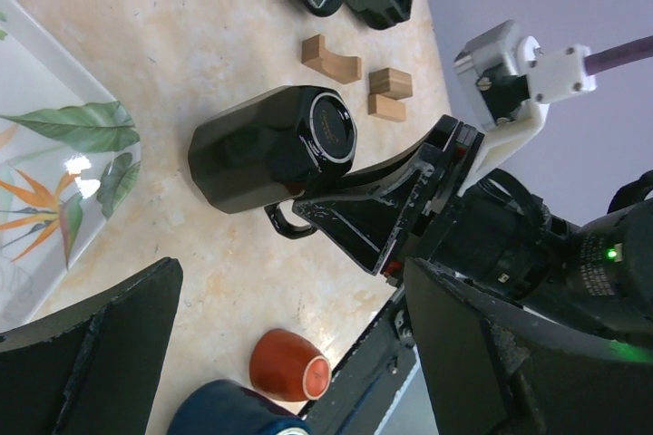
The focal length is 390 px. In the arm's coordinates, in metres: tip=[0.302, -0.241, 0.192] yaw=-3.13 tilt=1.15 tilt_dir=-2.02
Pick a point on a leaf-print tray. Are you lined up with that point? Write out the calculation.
Leaf-print tray: pixel (9, 101)
Where the gripper would land if lowered vertically: (116, 261)
Error right in the picture ≈ -0.070 m
Error up in the picture ≈ 0.094 m
Picture right, in the arm's axes = (cos(yaw), sin(yaw)) = (cos(-3.13), sin(-3.13)) = (-1.000, -0.012)
Picture up, in the arm's axes = (-sin(yaw), cos(yaw)) = (0.012, -1.000)
Move = error right · picture right + error up · picture up = -0.070 · (-1.000, -0.012) + 0.094 · (0.012, -1.000) = (0.071, -0.093) m
New position = tip + move = (0.302, -0.241) + (0.071, -0.093) = (0.373, -0.334) m
Length of the move = √(0.071² + (-0.093)²) = 0.117 m
Lined up (within 0.02 m)? 0.117 ≥ 0.02, so no
